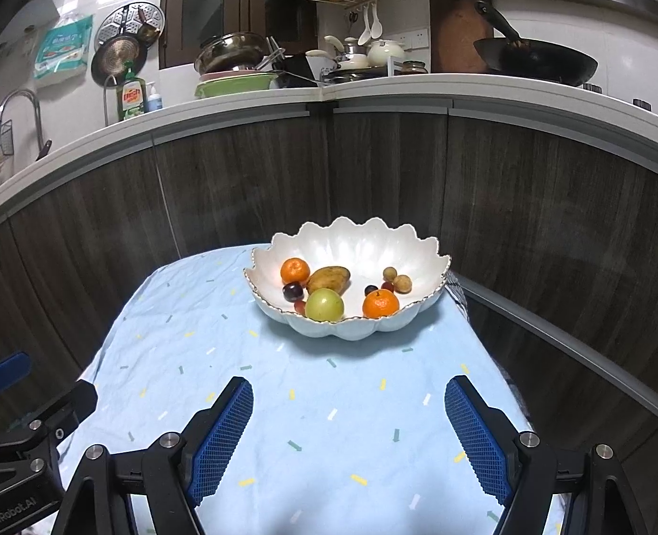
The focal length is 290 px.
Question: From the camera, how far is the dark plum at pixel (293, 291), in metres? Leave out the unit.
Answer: 0.415

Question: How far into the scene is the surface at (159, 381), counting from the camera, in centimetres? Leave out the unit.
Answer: 30.4

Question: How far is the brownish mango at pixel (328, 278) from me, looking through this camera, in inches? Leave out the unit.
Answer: 15.8

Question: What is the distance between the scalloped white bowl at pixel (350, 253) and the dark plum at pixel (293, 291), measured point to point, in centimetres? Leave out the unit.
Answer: 14.3

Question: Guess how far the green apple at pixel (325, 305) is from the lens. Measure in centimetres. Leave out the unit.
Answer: 34.6

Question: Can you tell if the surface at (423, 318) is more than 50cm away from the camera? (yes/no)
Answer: no

